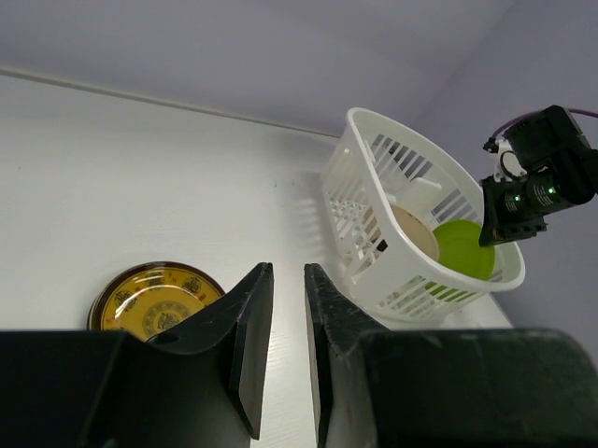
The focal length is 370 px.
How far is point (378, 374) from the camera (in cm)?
3.2
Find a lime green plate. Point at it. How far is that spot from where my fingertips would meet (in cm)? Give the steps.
Where the fingertips would meet: at (287, 269), depth: about 14.9 cm
Lime green plate: at (462, 254), depth: about 61.0 cm
Forward = object depth - fingertip depth = 61.0 - 14.9 = 46.1 cm
Right of the fingertips: about 27.5 cm
Down from the fingertips: about 2.6 cm
Straight-line distance = sqrt(forward^2 + right^2 + down^2) = sqrt(46.1^2 + 27.5^2 + 2.6^2) = 53.7 cm
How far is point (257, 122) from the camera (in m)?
0.828
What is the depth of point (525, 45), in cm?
81.0
